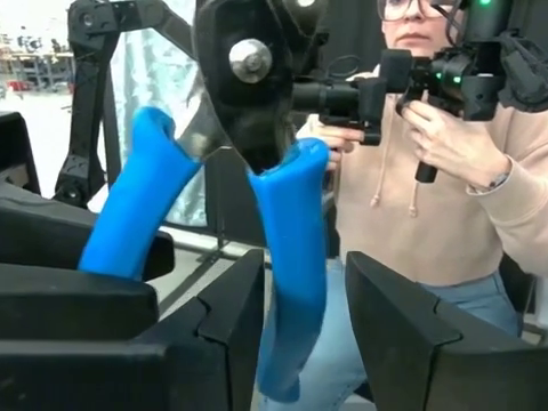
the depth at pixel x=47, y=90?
3690 mm
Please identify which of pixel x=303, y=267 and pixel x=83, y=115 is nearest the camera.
Pixel x=303, y=267
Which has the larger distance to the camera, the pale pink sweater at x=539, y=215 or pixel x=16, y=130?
The pale pink sweater at x=539, y=215
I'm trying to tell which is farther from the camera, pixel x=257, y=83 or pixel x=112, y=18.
Pixel x=112, y=18
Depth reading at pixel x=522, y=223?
567 mm
